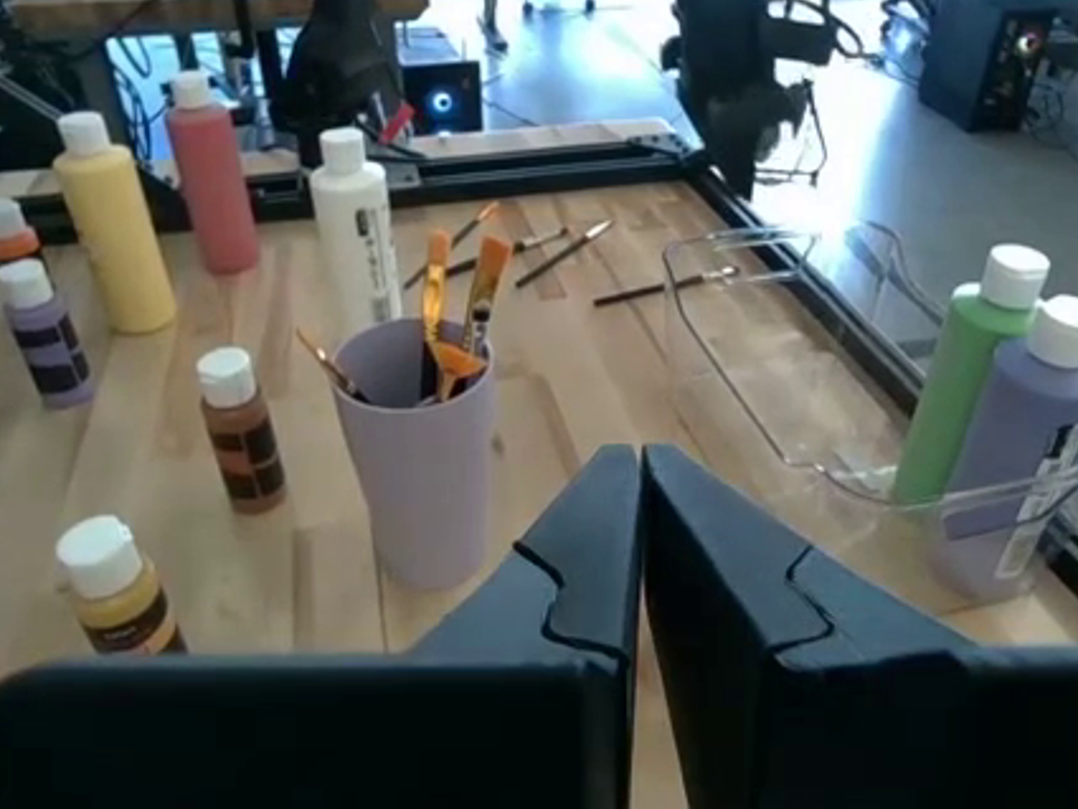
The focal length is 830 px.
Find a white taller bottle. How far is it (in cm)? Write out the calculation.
Pixel: (346, 183)
Edges: (321, 236), (389, 223)
Size in the image = sqrt((389 - 321)^2 + (236 - 223)^2) = 69 px
True size ≈ 4.5 cm
Distance from the camera = focal length * true size / size in the image = 830 * 4.5 / 69 = 54.1 cm
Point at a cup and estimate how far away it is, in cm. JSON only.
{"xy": [419, 445], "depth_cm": 37.8}
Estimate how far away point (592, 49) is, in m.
3.975
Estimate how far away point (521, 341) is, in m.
0.628
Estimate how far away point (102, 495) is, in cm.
48.6
